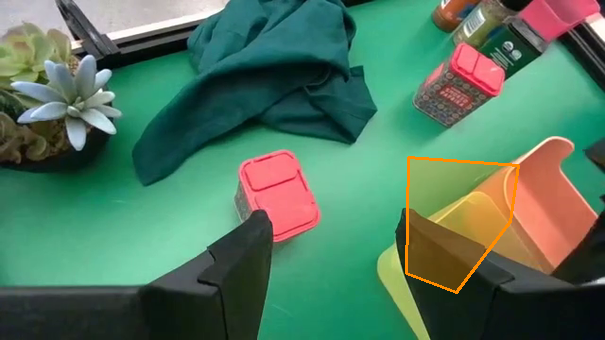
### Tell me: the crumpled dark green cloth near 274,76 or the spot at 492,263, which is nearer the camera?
spot at 492,263

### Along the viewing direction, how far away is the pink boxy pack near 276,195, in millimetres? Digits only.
238

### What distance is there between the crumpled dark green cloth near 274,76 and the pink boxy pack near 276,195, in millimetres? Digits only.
138

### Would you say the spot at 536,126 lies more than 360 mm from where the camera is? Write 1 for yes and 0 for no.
1

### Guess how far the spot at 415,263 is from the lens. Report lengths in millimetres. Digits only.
89

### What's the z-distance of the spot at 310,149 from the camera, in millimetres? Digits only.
352

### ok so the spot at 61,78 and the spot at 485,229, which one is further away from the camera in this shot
spot at 485,229

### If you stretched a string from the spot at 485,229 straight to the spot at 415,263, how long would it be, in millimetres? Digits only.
293

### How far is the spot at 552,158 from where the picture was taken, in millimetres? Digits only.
378

